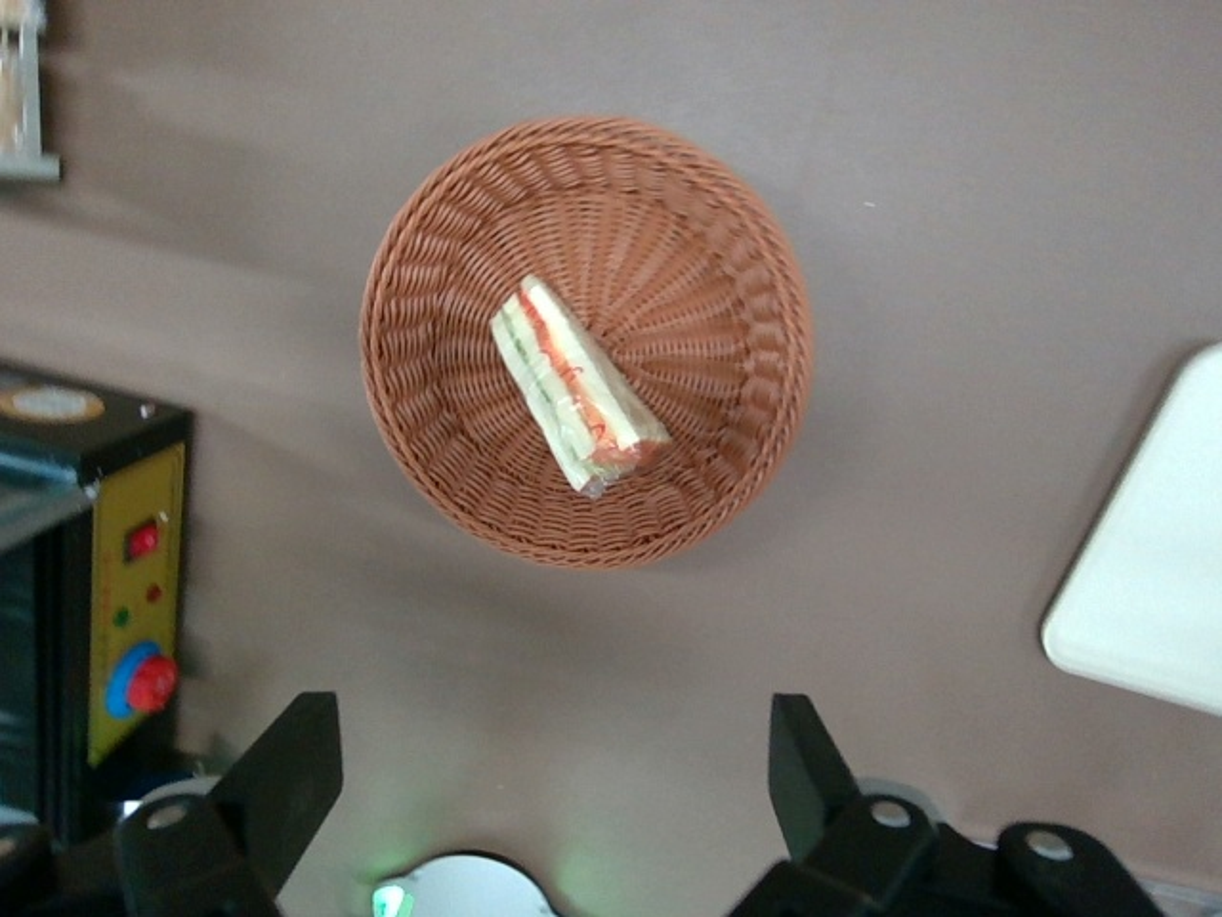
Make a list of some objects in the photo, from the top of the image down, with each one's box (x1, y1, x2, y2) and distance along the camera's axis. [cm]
brown wicker basket: [361, 118, 811, 567], 49.5 cm
wrapped sandwich: [491, 275, 670, 497], 42.7 cm
white rectangular board: [1043, 344, 1222, 714], 56.5 cm
black yellow control box: [0, 363, 191, 842], 46.3 cm

